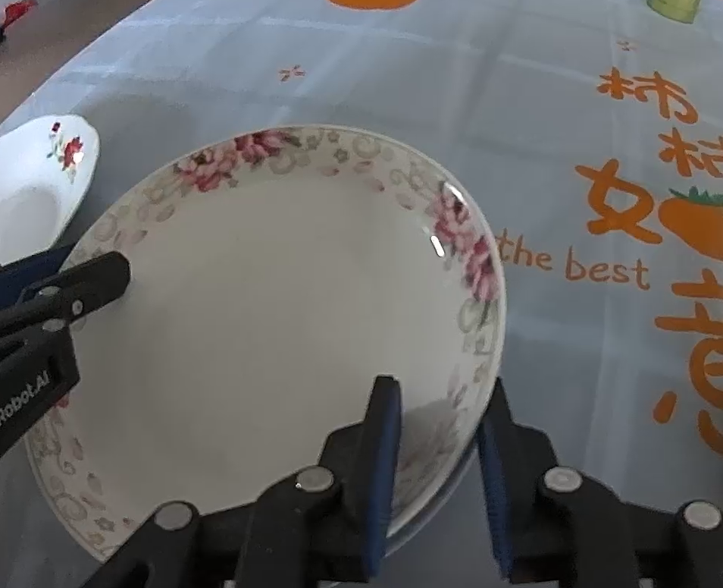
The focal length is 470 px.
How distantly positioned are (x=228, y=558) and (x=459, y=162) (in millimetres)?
208

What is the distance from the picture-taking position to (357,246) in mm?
173

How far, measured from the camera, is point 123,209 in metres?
0.18

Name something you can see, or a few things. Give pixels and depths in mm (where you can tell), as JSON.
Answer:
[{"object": "pink-flowered plate", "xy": [278, 303], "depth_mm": 174}, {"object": "red-flowered scalloped plate", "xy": [13, 205]}]

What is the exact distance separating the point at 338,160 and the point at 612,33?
31.7 centimetres

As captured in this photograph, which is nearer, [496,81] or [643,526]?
[643,526]

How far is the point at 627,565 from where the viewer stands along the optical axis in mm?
50

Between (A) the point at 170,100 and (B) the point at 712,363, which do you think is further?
(A) the point at 170,100

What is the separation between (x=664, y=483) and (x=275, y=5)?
45.0 centimetres

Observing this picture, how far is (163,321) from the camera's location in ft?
0.58

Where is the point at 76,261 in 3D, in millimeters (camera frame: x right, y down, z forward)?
(-121, -12, 169)

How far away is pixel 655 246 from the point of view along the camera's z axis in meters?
0.19

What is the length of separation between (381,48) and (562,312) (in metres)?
0.23

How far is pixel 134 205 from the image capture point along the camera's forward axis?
18.5cm

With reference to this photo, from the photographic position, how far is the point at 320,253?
0.18 meters

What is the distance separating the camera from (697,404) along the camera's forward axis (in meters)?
0.15

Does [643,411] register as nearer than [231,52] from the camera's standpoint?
Yes

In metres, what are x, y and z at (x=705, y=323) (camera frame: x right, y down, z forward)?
(0.152, 0.015, 0.165)
